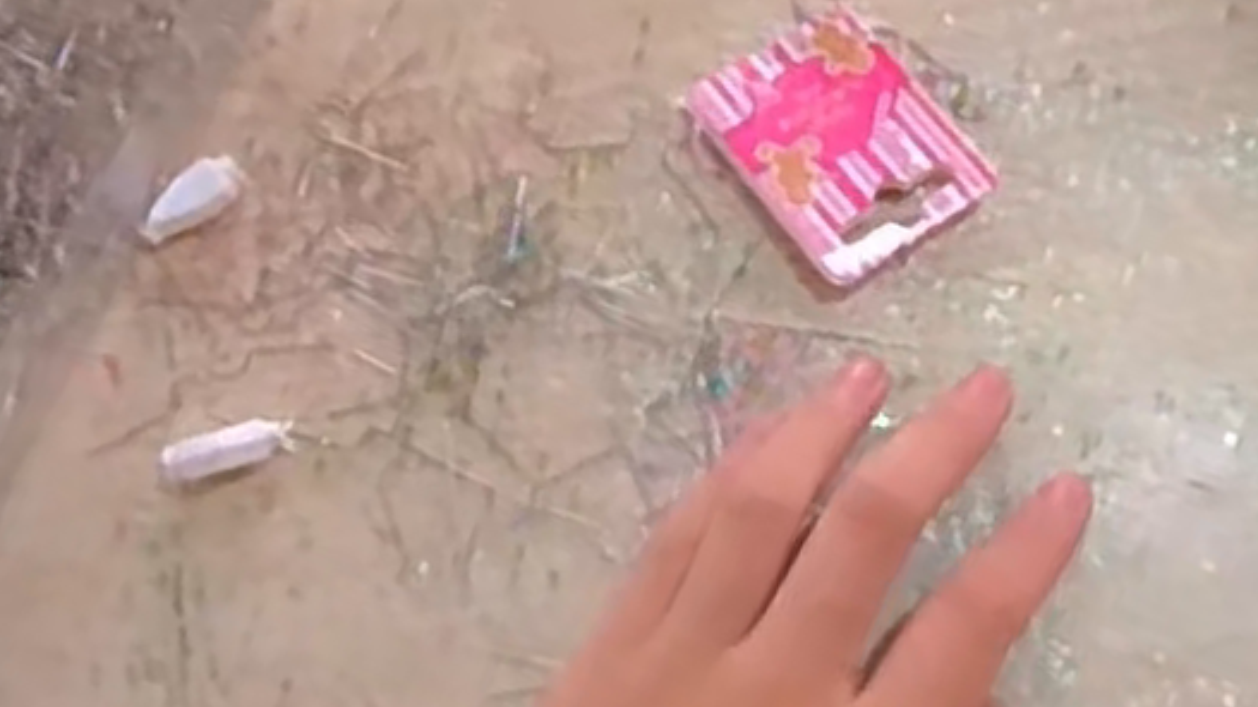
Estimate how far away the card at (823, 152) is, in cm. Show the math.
Edge pixels: (766, 44), (925, 241)
Actual span ≈ 5.6 cm
Apparent span = √((925 - 766)² + (241 - 44)²) = 253 px
Focal length ≈ 1660 px
Depth = focal length × actual span / apparent span = 1660 × 5.6 / 253 = 36.7 cm
